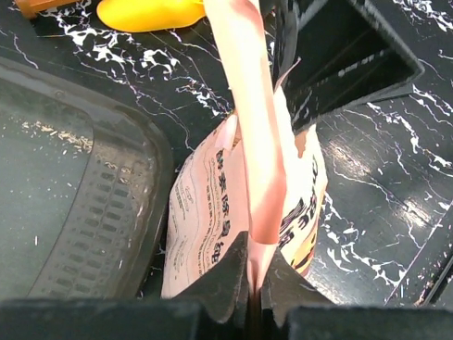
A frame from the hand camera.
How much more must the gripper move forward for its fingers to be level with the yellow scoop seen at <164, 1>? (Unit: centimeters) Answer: Roughly 34.8 cm ahead of the tips.
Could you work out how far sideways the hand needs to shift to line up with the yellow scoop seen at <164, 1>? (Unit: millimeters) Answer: 109 mm left to line up with the yellow scoop seen at <164, 1>.
